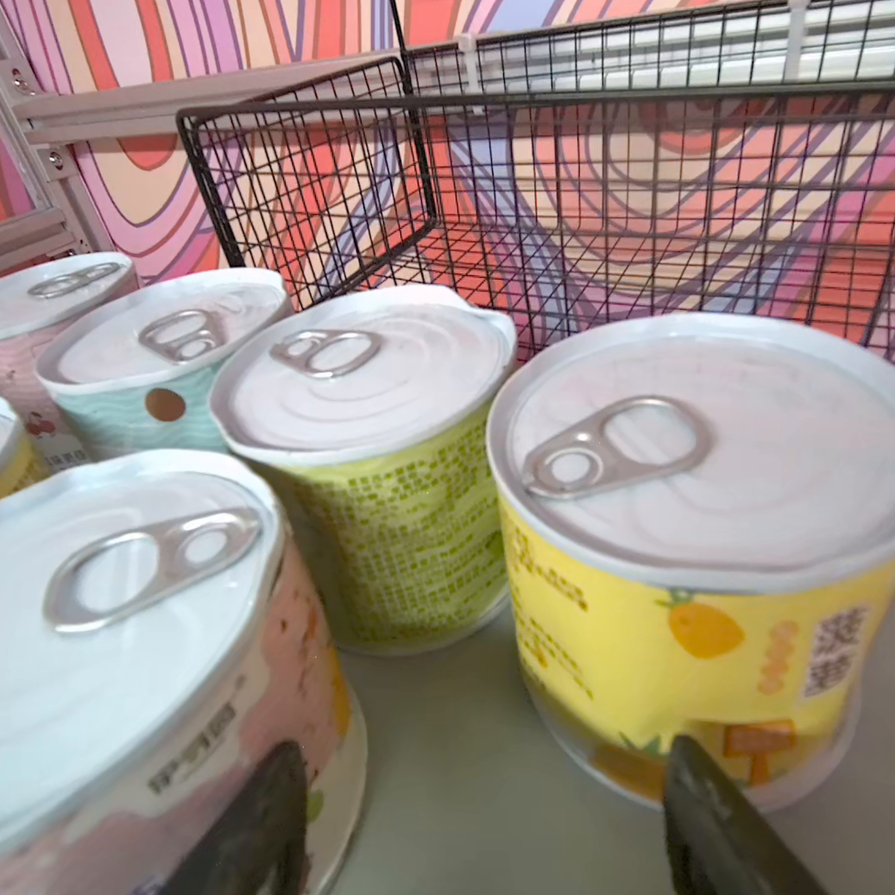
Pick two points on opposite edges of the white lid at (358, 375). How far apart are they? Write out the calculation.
True size ≈ 7.3 cm
Edges: (212, 408), (514, 341)
Size in pixels = √((514 − 212)² + (408 − 341)²) = 309 px
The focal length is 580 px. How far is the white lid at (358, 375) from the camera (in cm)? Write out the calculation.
Depth = focal length × true size ÷ size in pixels = 580 × 7.3 ÷ 309 = 13.7 cm
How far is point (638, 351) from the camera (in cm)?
12.7
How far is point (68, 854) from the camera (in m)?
0.070
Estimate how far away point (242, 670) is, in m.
0.083
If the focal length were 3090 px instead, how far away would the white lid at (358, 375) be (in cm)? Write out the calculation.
Depth = focal length × true size ÷ size in pixels = 3090 × 7.3 ÷ 309 = 73.0 cm
